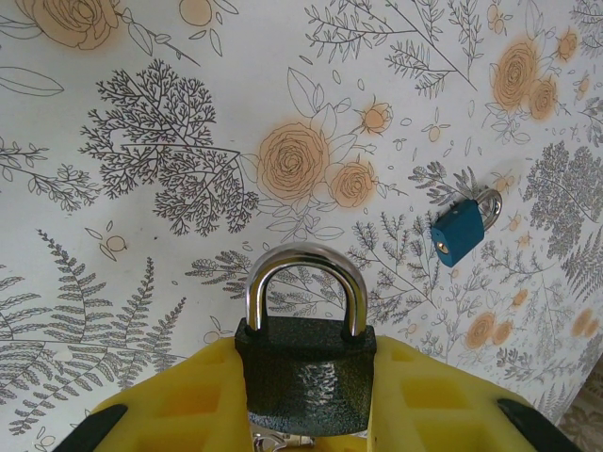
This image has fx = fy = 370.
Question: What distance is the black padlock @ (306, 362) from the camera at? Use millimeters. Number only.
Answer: 81

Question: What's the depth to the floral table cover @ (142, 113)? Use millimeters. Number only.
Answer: 148

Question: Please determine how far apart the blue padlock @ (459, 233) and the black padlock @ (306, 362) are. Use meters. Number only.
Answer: 0.202

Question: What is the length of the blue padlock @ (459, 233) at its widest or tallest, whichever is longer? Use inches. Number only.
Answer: 2.5

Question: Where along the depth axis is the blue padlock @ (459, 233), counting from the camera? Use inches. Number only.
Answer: 9.9

